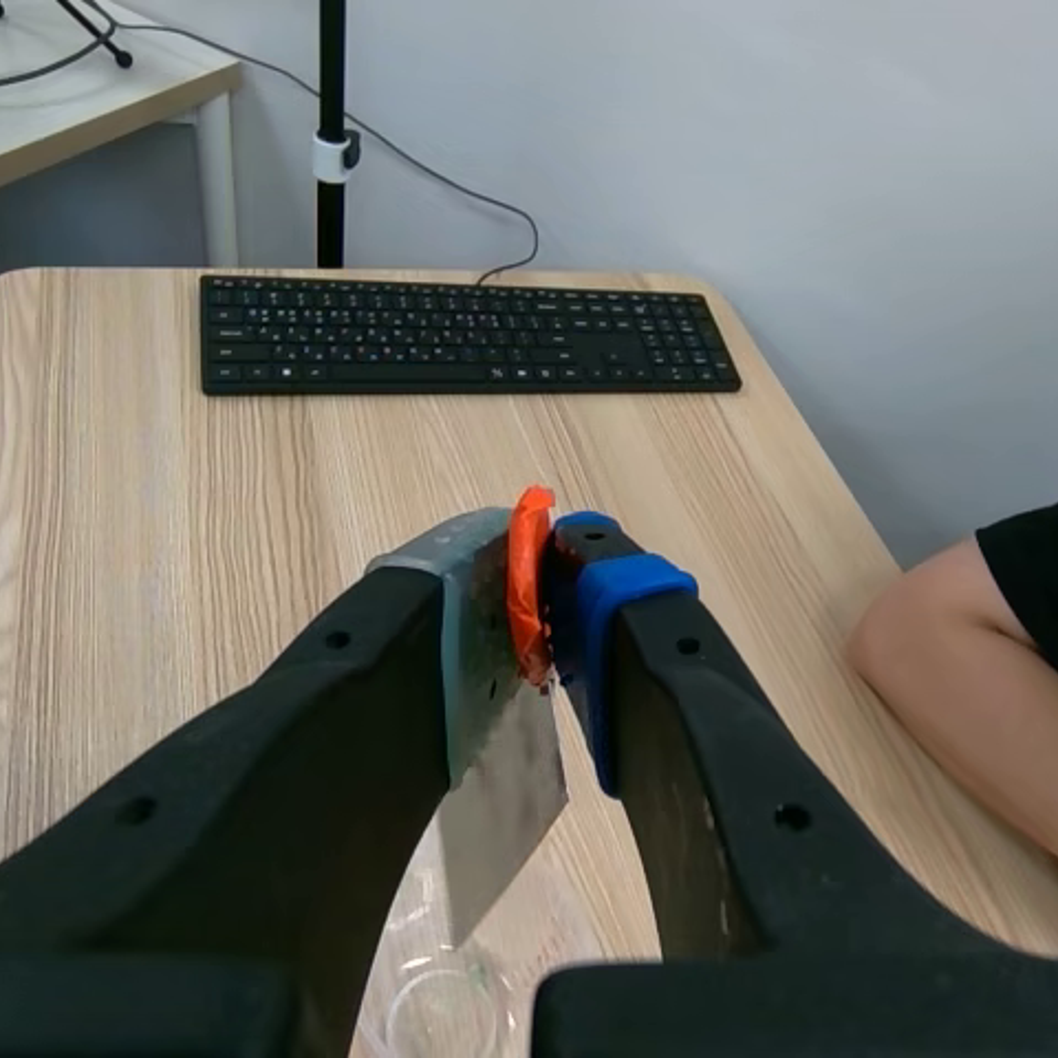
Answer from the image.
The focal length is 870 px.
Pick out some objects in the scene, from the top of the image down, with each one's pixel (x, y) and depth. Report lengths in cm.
1. black metal pole: [331, 197]; 71.1 cm
2. black keyboard: [261, 336]; 60.3 cm
3. clear plastic cup: [448, 1001]; 38.5 cm

